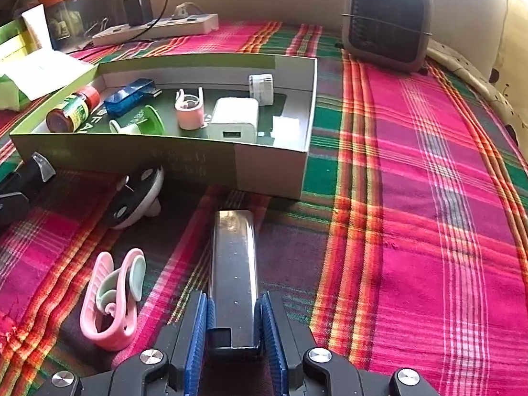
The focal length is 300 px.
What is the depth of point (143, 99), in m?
0.263
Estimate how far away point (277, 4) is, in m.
0.471
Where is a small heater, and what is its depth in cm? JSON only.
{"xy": [388, 9], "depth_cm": 25.0}
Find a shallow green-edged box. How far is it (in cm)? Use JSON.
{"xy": [271, 165], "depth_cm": 15.3}
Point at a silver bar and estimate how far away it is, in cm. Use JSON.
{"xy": [234, 333], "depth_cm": 11.0}
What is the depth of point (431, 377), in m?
0.097
